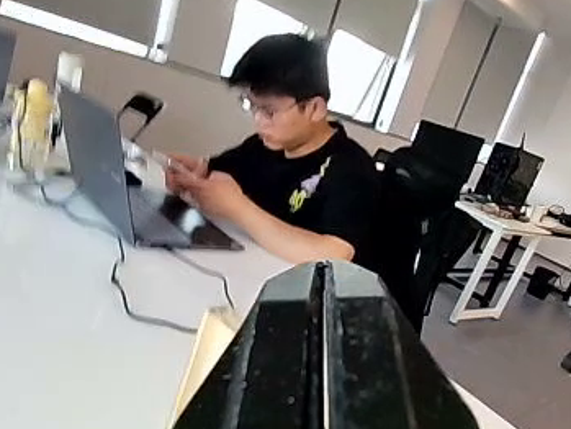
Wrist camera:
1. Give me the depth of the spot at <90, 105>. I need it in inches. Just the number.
33.9
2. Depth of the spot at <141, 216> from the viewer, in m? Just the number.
1.001
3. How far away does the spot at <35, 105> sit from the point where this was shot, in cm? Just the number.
106.0
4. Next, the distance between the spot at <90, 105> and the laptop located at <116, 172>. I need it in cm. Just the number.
12.3
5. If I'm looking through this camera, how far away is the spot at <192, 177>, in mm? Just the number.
1108
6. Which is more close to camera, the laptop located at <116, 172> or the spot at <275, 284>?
spot at <275, 284>
